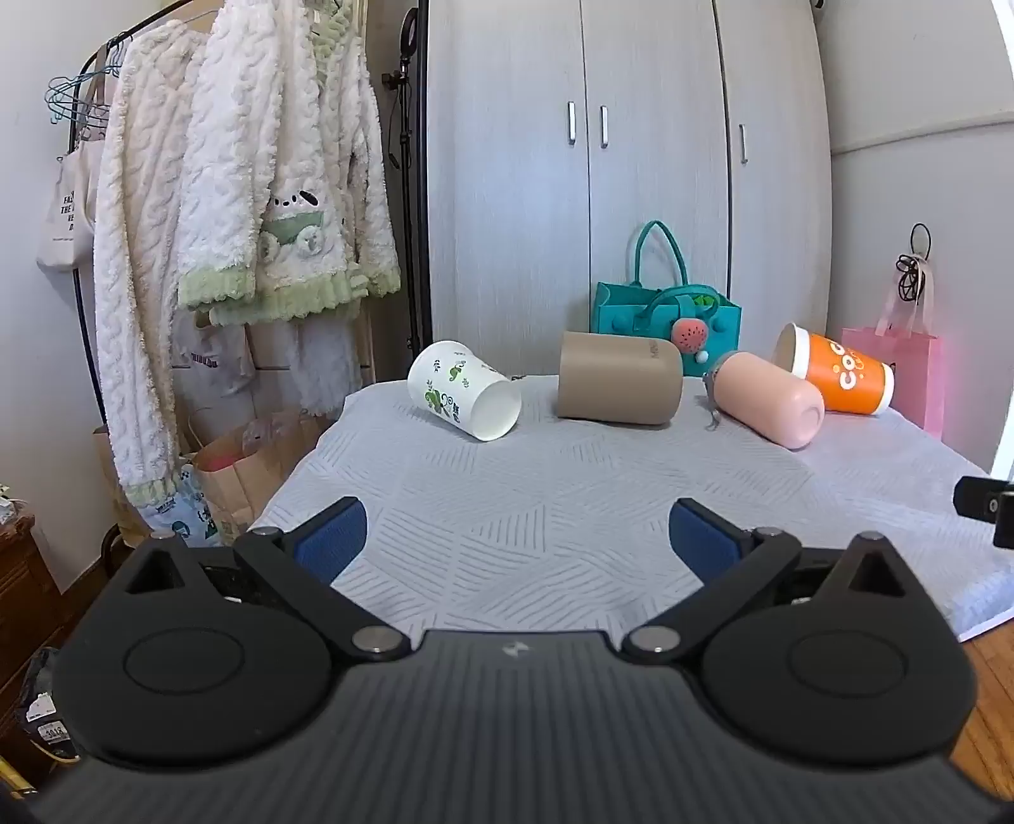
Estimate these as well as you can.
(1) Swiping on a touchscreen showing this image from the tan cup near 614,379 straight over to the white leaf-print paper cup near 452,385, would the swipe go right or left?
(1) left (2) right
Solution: 1
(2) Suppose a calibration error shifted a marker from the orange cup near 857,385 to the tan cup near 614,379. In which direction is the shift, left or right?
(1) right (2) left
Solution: 2
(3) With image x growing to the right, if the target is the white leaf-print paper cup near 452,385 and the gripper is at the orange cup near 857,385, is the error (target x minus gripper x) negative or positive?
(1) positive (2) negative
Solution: 2
